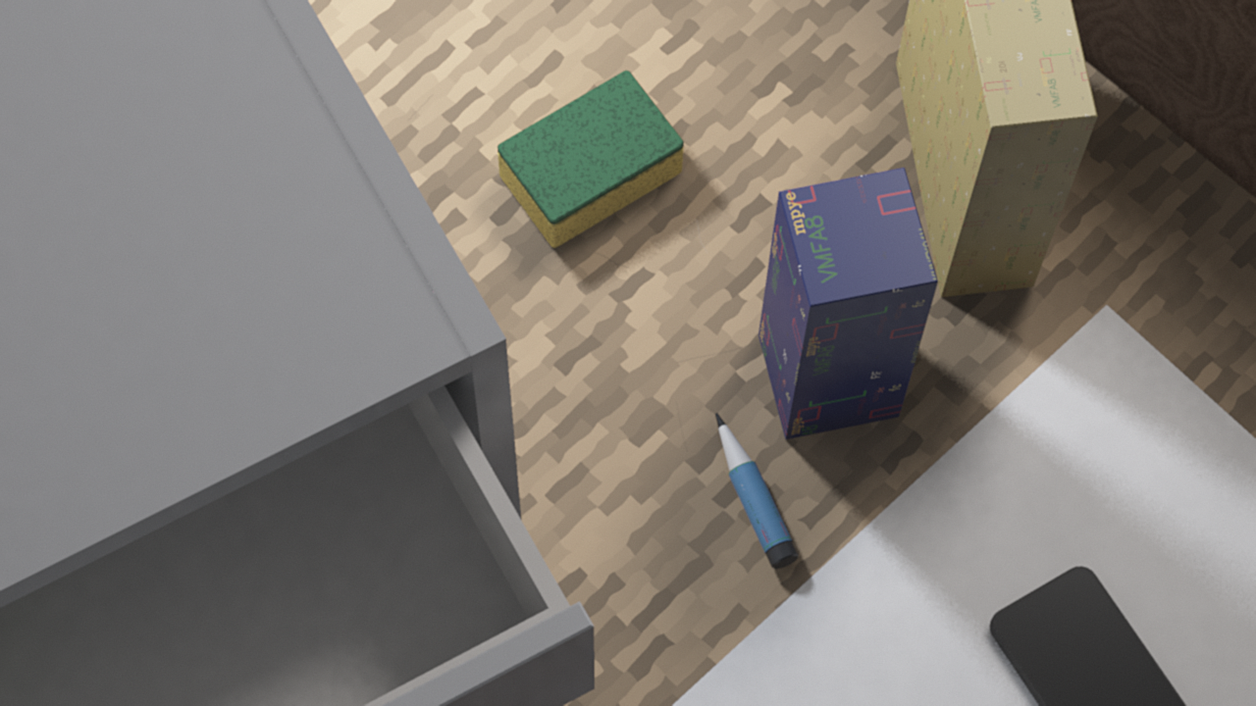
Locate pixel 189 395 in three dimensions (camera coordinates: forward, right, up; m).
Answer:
(1.027, -0.177, -0.017)

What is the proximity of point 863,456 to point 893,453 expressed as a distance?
0.018 metres

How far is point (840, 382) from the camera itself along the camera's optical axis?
1.454 meters

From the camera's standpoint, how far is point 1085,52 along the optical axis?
1737 mm

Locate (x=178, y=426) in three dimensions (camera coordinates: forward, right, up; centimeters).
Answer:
(102.2, -18.1, -2.9)

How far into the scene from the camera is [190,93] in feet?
3.549

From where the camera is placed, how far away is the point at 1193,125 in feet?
5.575

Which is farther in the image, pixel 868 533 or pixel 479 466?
pixel 868 533

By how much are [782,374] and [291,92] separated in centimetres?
47.8

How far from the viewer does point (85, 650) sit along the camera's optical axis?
1.098 metres

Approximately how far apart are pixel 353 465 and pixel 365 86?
0.531 m

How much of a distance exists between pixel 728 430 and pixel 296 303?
0.511 metres

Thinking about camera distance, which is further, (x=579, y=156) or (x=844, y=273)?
(x=579, y=156)

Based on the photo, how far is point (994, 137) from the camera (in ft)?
4.494

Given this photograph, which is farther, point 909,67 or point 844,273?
point 909,67

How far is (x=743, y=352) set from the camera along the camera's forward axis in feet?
5.066

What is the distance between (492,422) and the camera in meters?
1.110
